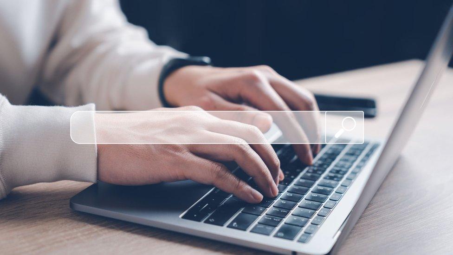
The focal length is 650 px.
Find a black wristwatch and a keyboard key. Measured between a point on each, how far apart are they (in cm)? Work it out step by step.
Black wristwatch: pixel (175, 67), depth: about 82.9 cm
Keyboard key: pixel (225, 212), depth: about 55.2 cm
Gap across the image: about 16.1 cm
Depth gap = 82.9 - 55.2 = 27.7 cm
Distance = sqrt(gap across the image^2 + depth gap^2) = sqrt(16.1^2 + 27.7^2) = 32.0 cm
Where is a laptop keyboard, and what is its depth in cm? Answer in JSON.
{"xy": [292, 196], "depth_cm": 58.2}
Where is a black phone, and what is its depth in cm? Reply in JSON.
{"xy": [346, 104], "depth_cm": 88.6}
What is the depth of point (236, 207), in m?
0.560
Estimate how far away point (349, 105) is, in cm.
88.3
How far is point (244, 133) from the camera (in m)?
0.595
